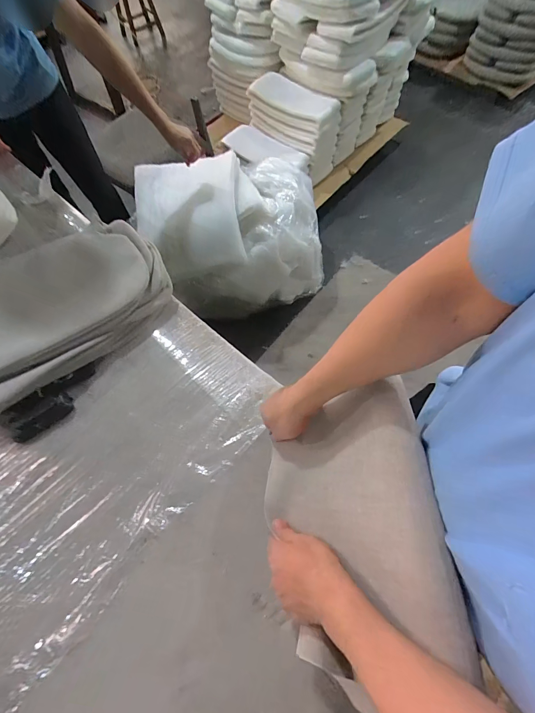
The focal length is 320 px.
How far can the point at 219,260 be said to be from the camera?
1.218 meters

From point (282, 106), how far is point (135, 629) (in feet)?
6.543

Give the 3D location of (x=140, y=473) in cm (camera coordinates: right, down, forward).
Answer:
(-21.5, 19.8, 54.6)

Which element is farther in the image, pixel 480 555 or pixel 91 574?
pixel 91 574

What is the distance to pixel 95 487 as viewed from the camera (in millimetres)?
541

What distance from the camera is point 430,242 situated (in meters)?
1.672

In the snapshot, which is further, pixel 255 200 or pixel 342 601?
pixel 255 200

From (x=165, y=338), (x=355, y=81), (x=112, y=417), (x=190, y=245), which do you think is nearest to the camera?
(x=112, y=417)

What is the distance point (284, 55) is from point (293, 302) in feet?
3.984

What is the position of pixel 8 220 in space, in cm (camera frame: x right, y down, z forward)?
(-59.1, -31.0, 73.6)

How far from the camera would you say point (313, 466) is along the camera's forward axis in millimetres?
473

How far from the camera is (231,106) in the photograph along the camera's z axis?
6.666ft

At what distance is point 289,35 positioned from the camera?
4.893ft

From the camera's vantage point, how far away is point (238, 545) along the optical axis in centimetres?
49.8

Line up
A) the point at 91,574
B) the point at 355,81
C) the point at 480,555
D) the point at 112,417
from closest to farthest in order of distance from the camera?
the point at 480,555, the point at 91,574, the point at 112,417, the point at 355,81

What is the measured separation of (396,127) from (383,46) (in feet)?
1.834

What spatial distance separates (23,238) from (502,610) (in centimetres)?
109.2

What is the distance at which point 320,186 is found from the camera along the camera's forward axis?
1.753m

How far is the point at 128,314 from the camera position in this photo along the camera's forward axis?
64.3cm

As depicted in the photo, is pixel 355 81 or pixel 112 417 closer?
pixel 112 417

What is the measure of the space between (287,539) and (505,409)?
13.03 inches

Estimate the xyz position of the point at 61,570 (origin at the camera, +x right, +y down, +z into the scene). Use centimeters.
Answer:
(-31.5, 32.8, 49.5)

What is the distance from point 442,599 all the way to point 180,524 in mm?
368
